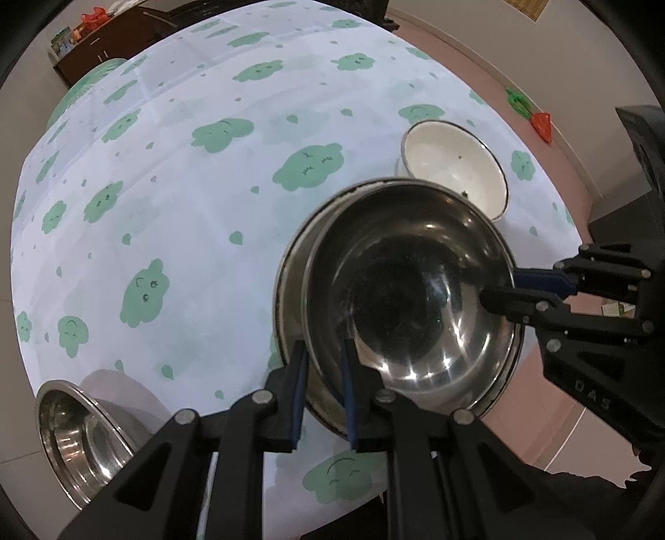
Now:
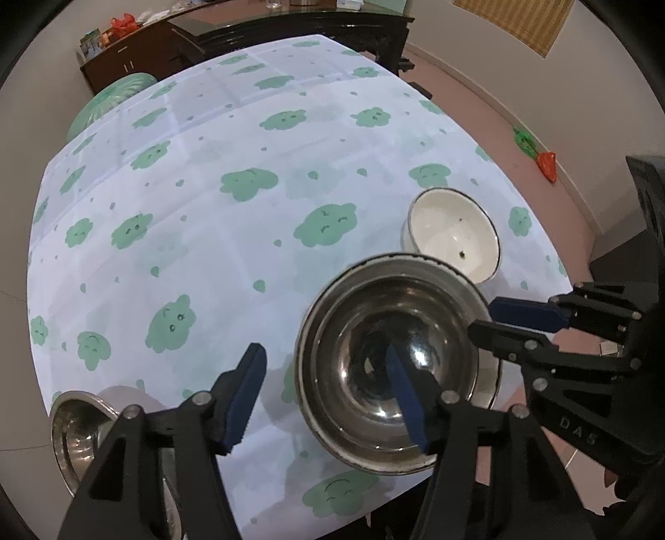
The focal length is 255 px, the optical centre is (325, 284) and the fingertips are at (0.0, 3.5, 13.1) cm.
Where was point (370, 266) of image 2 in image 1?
[361, 194]
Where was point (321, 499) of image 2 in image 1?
[323, 482]
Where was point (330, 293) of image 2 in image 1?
[316, 227]
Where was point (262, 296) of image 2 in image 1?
[239, 249]
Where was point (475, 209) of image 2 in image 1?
[476, 143]
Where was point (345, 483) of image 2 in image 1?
[350, 462]
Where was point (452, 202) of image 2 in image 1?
[450, 136]
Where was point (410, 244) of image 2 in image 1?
[407, 175]
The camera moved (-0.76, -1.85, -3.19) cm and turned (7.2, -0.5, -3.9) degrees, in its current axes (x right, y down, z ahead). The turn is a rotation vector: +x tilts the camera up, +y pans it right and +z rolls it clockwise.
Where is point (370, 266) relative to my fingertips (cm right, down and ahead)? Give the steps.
In image 1: (361, 194)
Lens distortion: too large to triangulate
Depth ≈ 17.9 cm
Right of the camera = (x − centre x) × depth / focal length = (370 − 325) × 17.9 / 255 = 3.2 cm
Down from the camera = (y − centre y) × depth / focal length = (266 − 284) × 17.9 / 255 = -1.3 cm
Offset = (right, down, depth) − fingertips = (3.2, -1.3, 17.9) − (0.0, 3.5, 13.1) = (3.2, -4.8, 4.8) cm
Is that point where the fingertips would close? no
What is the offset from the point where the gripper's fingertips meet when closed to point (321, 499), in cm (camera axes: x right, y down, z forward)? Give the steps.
In image 1: (323, 482)
Lens distortion: too large to triangulate
Depth ≈ 17.1 cm
Right of the camera ≈ -0.4 cm
Down from the camera ≈ 19.6 cm
Offset = (right, down, depth) − fingertips = (-0.4, 19.6, 17.1) − (0.0, 3.5, 13.1) = (-0.4, 16.1, 4.0) cm
Is that point where the fingertips would close? no
